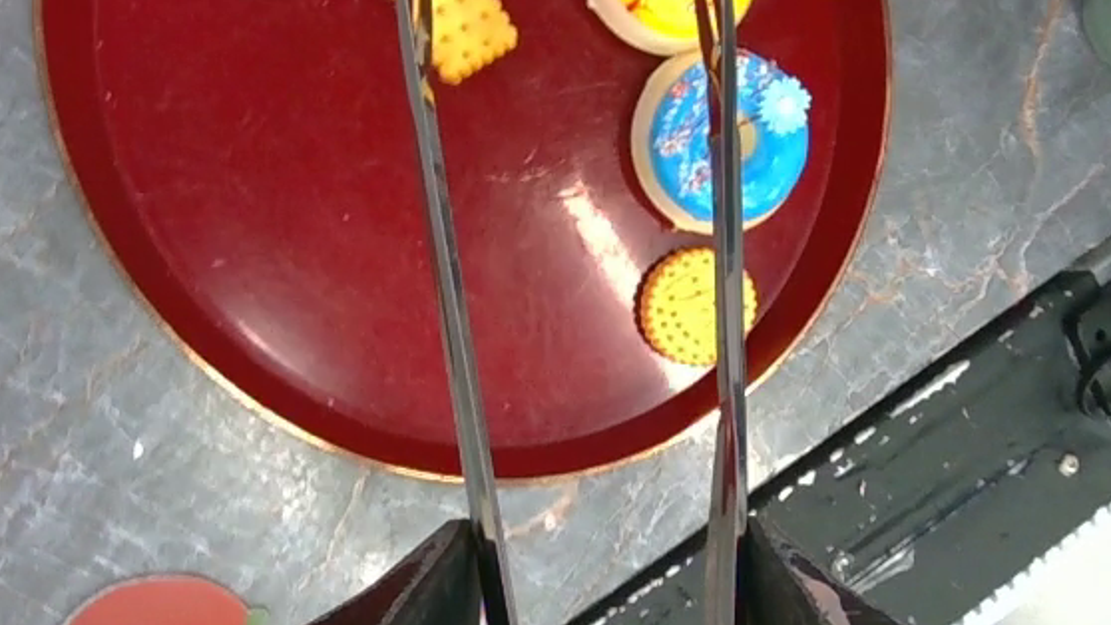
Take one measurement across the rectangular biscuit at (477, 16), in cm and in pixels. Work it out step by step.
True size ≈ 2.7 cm
Edges: (432, 18), (507, 16)
Size in the image = √((507 − 432)² + (18 − 16)²) = 75 px
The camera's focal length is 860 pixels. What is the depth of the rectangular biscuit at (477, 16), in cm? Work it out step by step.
Distance = focal length × true size / size in the image = 860 × 2.7 / 75 = 31.0 cm
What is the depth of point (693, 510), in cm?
38.3
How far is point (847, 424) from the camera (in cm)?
39.9
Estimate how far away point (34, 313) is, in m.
0.305
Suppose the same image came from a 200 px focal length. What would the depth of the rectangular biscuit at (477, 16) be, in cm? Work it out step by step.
Distance = focal length × true size / size in the image = 200 × 2.7 / 75 = 7.2 cm
